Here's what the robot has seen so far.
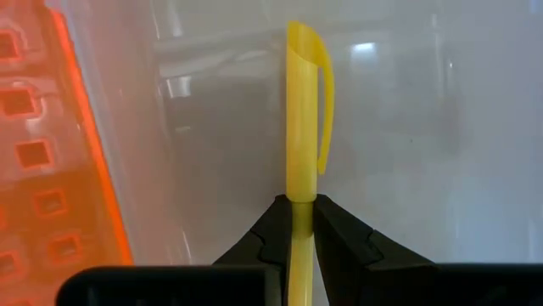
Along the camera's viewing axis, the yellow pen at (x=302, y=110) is 9.5 cm out.
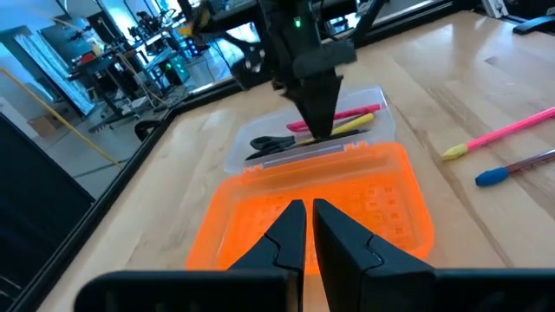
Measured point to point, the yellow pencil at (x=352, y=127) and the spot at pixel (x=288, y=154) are 10.2 cm apart.
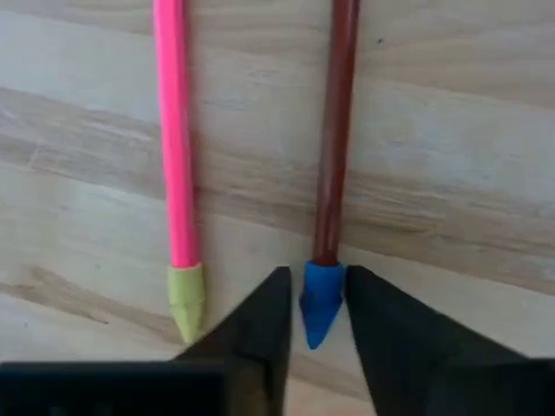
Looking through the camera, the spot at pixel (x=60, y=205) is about 10.9 cm away.
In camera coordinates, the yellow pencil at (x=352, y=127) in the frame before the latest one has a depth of 39.6 cm.
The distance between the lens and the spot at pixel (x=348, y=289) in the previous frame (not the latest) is 6.6 cm.
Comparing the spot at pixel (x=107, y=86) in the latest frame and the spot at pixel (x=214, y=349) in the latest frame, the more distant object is the spot at pixel (x=107, y=86) in the latest frame.
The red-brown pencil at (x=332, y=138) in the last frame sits 9.1 cm from the camera.
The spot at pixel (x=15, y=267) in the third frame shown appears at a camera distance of 11.5 cm.
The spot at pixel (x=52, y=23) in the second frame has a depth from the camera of 383.6 cm.
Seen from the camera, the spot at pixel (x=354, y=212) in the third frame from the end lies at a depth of 10.6 cm.
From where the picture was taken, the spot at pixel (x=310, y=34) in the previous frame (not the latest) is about 28.8 cm away.
